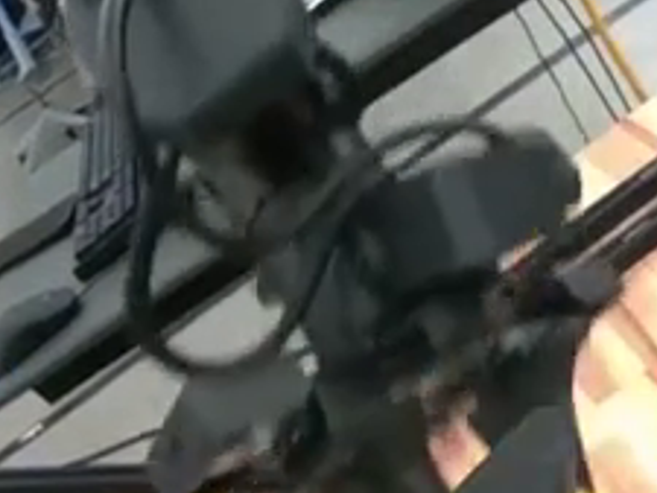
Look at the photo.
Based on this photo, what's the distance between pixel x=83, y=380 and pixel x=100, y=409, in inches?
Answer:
67.8 inches
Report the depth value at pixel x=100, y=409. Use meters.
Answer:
2.744 meters
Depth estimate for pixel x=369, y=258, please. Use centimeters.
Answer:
31.1 centimeters
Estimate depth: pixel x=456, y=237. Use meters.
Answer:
0.293 meters
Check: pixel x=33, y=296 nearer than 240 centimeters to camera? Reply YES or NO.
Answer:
YES
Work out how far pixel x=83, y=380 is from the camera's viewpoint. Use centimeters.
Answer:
108.3 centimeters
